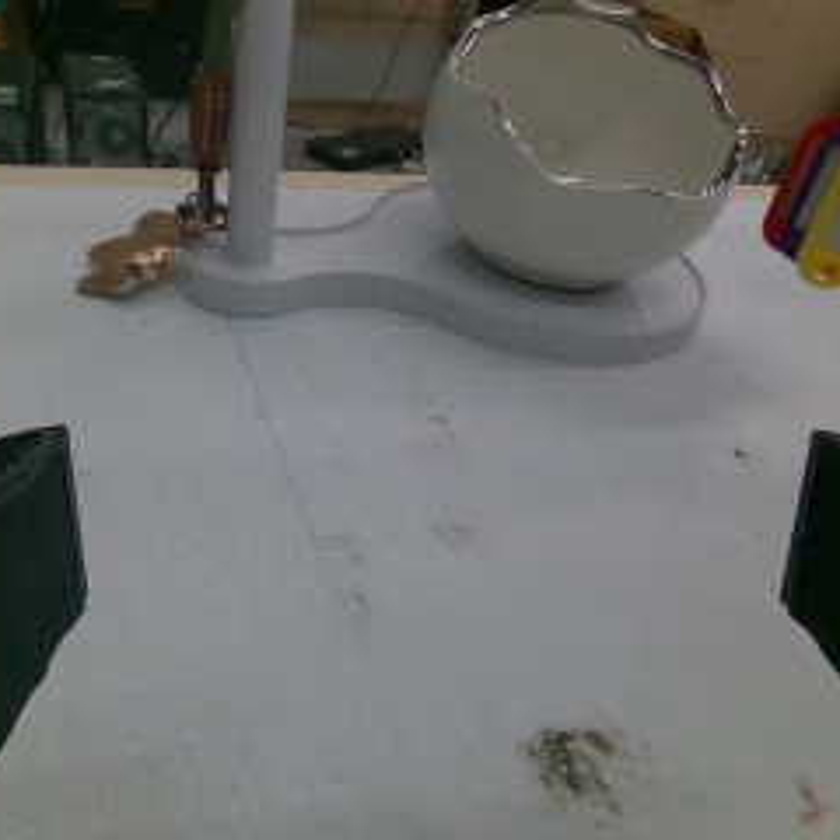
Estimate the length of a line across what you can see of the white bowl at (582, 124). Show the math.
Physical size: about 12.5 cm
Edges: (453, 54), (695, 239)
Apparent size = sqrt((695 - 453)^2 + (239 - 54)^2) = 305 px
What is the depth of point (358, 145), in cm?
230.5
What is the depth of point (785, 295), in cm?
40.3
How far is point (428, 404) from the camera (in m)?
0.28
